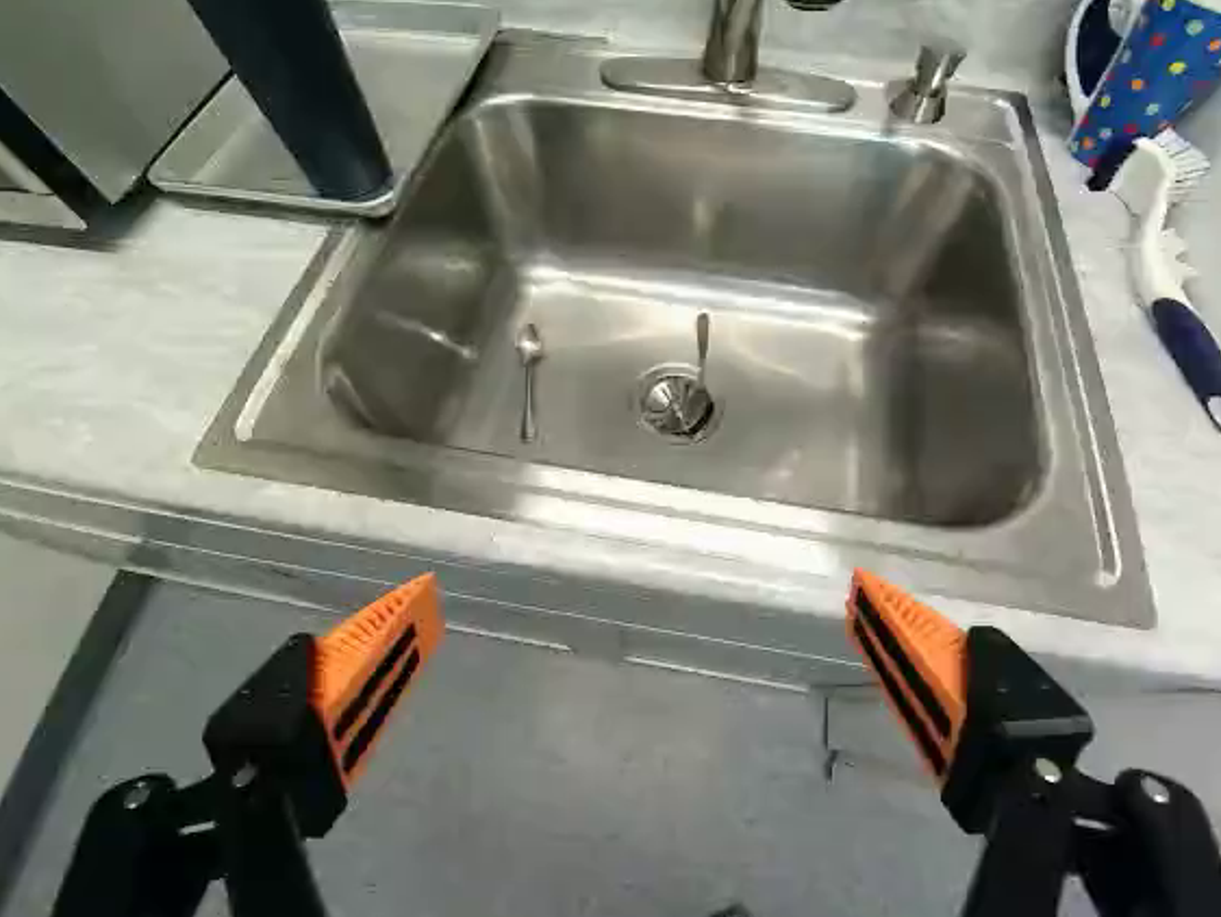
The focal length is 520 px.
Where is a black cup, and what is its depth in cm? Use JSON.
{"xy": [290, 59], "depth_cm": 35.8}
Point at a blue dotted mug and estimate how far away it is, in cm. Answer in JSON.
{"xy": [1169, 59], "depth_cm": 39.2}
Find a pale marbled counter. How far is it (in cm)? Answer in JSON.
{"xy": [98, 361], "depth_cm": 39.1}
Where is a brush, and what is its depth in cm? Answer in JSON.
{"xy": [1178, 294], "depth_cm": 39.8}
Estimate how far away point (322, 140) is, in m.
0.413
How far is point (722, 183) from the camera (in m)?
0.574
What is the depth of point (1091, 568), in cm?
32.5
